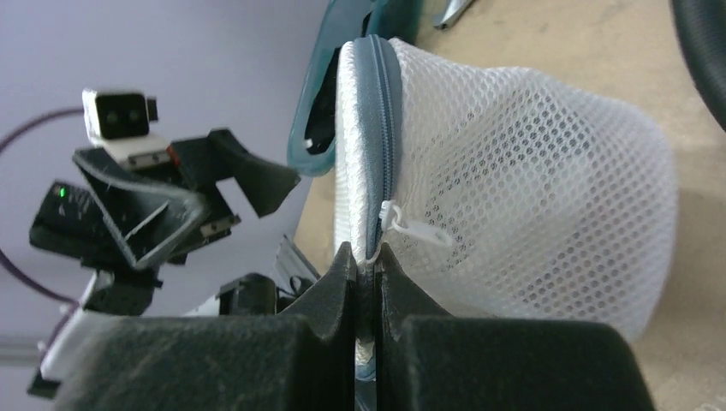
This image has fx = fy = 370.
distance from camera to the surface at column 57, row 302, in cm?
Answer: 66.2 cm or so.
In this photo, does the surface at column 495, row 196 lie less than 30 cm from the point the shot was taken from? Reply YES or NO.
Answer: YES
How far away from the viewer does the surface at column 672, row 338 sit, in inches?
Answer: About 8.2 in.
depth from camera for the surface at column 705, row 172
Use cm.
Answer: Approximately 21.4 cm.
